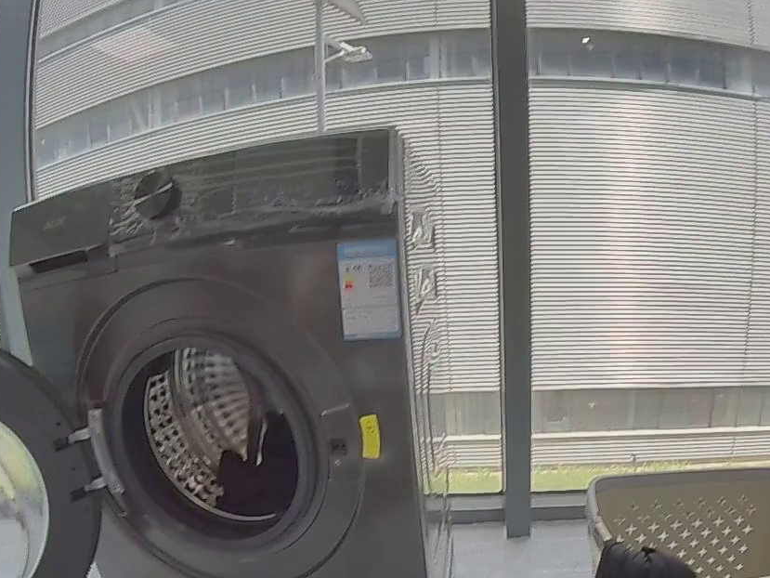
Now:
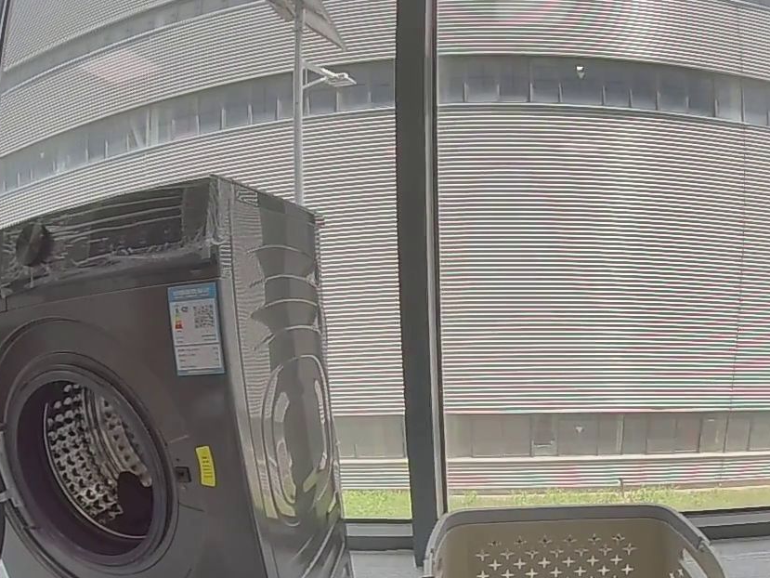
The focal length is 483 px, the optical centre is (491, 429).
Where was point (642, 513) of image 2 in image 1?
[765, 474]
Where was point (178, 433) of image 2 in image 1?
[337, 402]
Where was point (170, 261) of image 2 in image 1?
[343, 215]
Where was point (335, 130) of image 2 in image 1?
[423, 98]
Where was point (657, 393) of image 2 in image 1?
[734, 365]
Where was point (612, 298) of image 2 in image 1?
[697, 273]
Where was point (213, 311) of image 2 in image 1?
[391, 270]
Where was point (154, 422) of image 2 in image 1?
[306, 391]
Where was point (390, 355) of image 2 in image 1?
[481, 327]
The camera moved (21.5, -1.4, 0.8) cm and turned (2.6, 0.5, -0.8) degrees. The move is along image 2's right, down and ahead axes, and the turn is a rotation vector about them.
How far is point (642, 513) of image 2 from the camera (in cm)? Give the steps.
In image 1: (765, 474)
Lens distortion: too large to triangulate
Estimated depth ≈ 74.9 cm
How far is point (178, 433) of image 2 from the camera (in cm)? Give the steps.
In image 1: (337, 402)
Lens distortion: too large to triangulate
Estimated depth ≈ 56.3 cm
